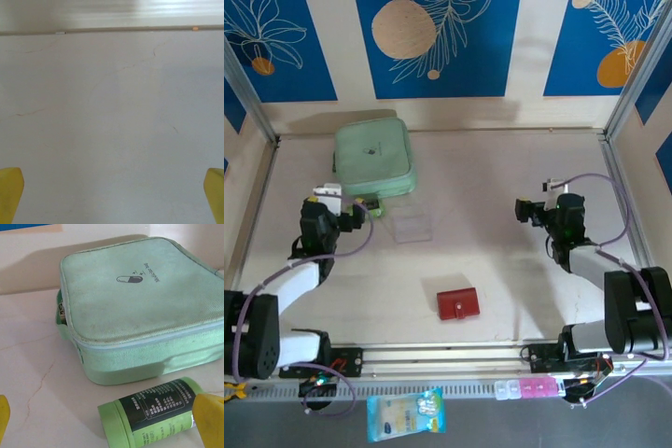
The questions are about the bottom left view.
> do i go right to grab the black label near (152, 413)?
Yes
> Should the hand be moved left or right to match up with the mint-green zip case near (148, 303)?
right
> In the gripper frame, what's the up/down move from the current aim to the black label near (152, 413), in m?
down: 0.069
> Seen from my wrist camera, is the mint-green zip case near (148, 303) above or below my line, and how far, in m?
up: 0.011
